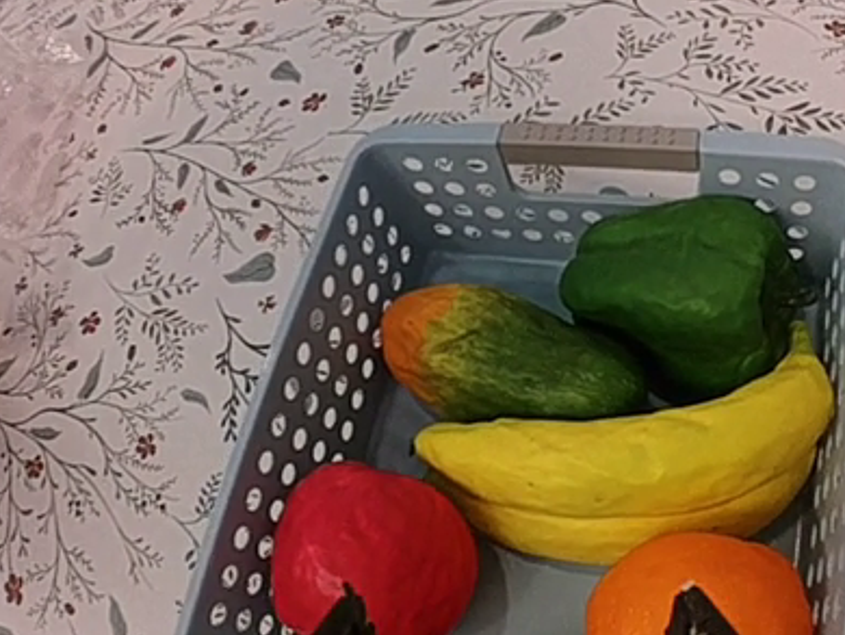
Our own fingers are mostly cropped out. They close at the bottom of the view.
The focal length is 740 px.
**Question:** How much does the wrist need to advance for the fingertips to be even with the blue basket at (x=293, y=404)? Report lengths in cm.
**Answer:** ~15.3 cm.

**Question:** sideways offset the blue basket at (x=293, y=404) vs gripper
Report lengths in cm.
**Answer:** Left by 8.1 cm.

